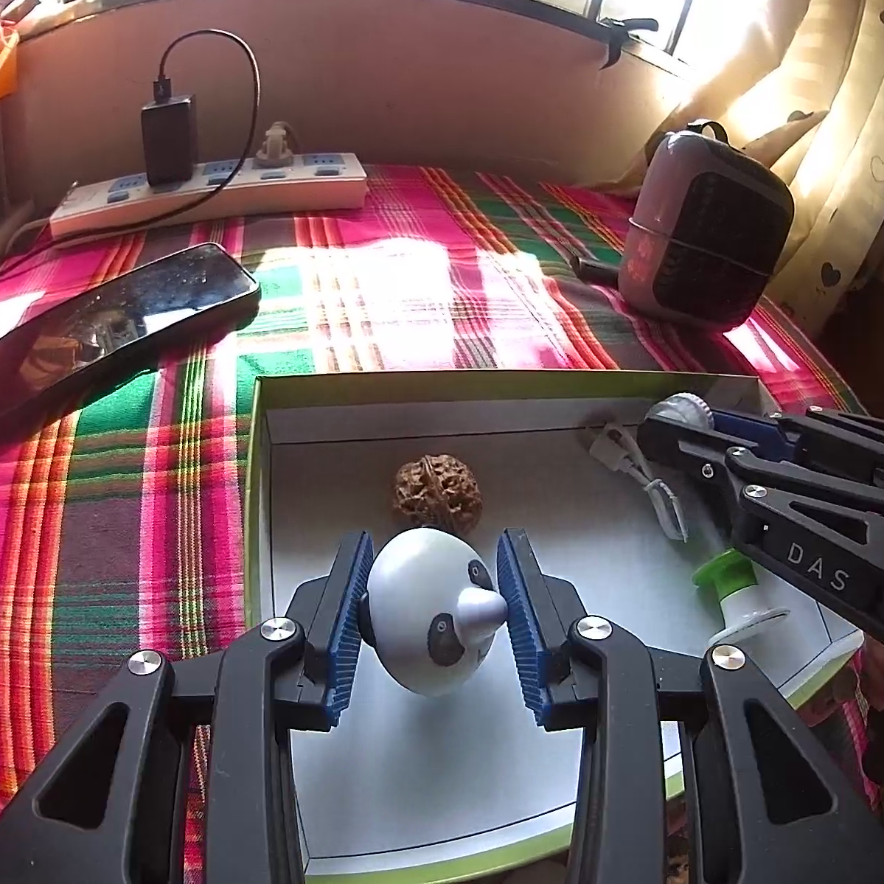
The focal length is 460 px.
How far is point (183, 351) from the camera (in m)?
0.19
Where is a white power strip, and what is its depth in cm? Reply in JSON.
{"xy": [332, 180], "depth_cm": 29.1}
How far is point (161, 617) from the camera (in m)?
0.12
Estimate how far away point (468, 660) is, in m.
0.10
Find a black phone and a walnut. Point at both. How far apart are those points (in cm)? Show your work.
Black phone: pixel (99, 336), depth ≈ 17.2 cm
Walnut: pixel (439, 492), depth ≈ 13.5 cm
Difference in the image plane ≈ 17.4 cm
Depth difference = 17.2 − 13.5 = 3.7 cm
Distance = √(difference in the image plane² + depth difference²) = √(17.4² + 3.7²) = 17.8 cm
